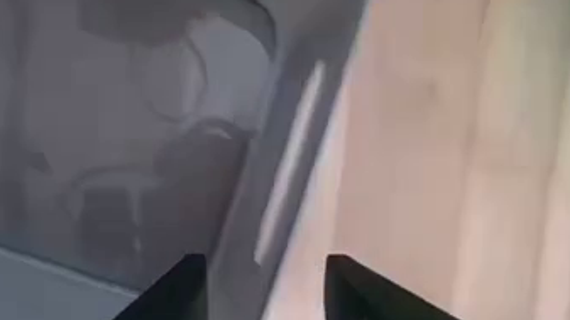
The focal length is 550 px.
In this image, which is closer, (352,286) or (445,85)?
(352,286)

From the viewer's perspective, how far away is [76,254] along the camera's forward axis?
19.7cm

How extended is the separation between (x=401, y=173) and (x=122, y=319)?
0.541ft

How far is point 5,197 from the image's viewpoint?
7.68 inches

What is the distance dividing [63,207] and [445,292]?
0.505 feet

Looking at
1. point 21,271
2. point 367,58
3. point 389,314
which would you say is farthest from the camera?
point 367,58

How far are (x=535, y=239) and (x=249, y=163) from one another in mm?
119

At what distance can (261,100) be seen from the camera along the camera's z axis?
215mm

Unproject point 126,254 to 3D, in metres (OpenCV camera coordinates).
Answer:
(-0.061, 0.036, 0.200)

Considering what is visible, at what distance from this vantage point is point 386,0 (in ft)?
0.742

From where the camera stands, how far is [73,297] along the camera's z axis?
0.616 ft

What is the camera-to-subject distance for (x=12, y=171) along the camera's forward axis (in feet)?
0.644

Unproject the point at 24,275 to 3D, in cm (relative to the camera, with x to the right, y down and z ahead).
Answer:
(-9.7, 4.3, 18.8)

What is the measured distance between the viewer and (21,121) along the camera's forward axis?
198 millimetres

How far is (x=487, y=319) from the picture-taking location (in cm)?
22.5

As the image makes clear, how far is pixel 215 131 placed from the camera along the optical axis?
21.0cm

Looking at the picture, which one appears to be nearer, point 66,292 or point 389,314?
point 389,314

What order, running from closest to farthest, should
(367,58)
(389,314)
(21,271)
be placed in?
(389,314) < (21,271) < (367,58)

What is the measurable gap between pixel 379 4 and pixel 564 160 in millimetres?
97

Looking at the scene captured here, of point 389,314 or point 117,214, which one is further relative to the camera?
point 117,214

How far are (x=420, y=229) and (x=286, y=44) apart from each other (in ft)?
0.293

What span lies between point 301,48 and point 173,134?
5.8 cm

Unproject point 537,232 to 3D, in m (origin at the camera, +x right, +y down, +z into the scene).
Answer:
(0.099, 0.030, 0.231)
